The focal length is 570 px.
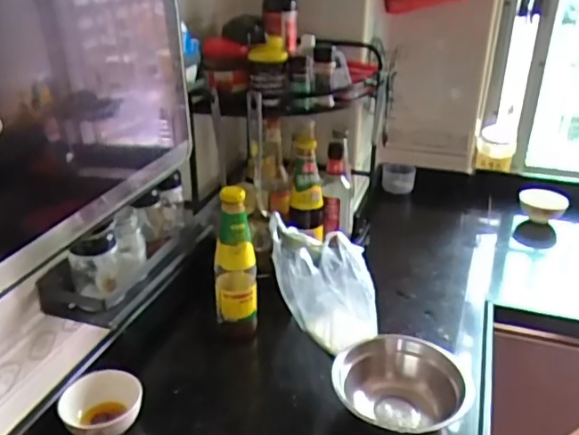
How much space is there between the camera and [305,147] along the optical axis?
1.125 meters

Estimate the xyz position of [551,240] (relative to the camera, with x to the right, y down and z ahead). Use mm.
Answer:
(688, 60, 1501)

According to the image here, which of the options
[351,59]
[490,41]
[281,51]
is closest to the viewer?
[281,51]

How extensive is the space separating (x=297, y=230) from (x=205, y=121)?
0.263m

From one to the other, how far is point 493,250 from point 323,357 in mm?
959

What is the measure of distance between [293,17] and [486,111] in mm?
895

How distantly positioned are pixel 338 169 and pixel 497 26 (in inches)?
32.34

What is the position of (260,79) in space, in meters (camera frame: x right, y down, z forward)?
(-0.051, -0.243, 1.010)

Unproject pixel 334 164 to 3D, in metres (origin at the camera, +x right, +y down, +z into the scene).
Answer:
(0.095, -0.112, 1.210)

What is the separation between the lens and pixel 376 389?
87.3 cm

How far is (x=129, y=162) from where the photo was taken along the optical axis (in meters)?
2.144

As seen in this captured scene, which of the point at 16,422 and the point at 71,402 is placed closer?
the point at 16,422

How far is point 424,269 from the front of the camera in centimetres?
125.1

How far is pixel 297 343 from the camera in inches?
40.12

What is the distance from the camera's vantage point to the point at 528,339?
1.125 meters

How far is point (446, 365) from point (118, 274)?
48.9 centimetres

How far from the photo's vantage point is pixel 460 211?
1635 mm

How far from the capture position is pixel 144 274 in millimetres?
845

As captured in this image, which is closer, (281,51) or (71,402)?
(71,402)

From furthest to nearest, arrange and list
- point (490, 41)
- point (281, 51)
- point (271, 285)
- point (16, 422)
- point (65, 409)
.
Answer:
point (490, 41) > point (271, 285) > point (281, 51) > point (65, 409) > point (16, 422)

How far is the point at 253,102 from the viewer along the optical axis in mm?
978

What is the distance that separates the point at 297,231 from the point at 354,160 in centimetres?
44.0

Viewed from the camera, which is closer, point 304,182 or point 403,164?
point 304,182
